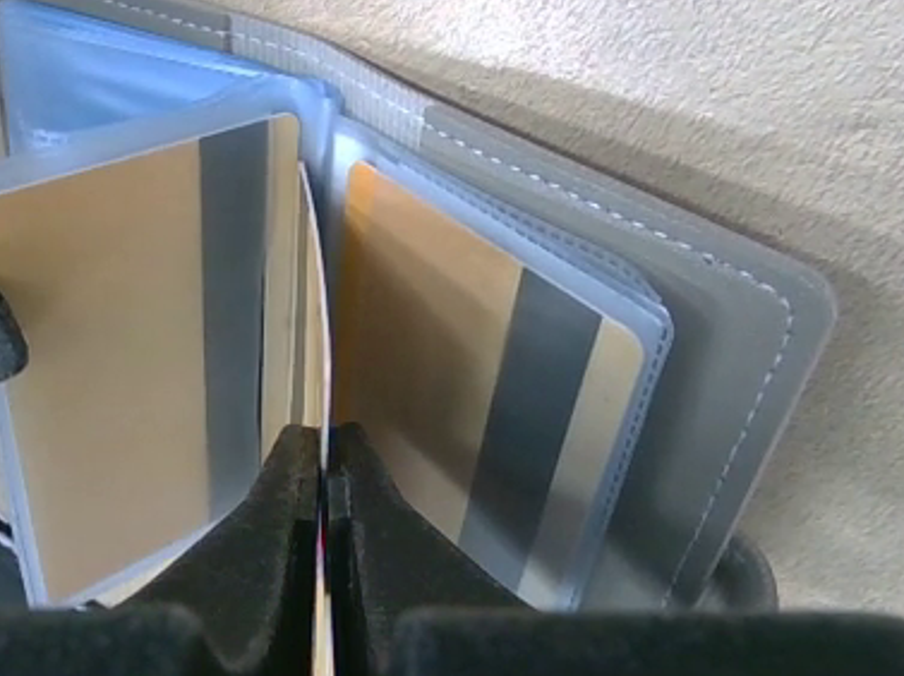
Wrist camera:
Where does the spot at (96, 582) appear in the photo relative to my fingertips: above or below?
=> below
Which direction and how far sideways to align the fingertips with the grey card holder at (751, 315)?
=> right 2.2 inches
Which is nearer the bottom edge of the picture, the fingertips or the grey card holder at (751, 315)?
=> the fingertips
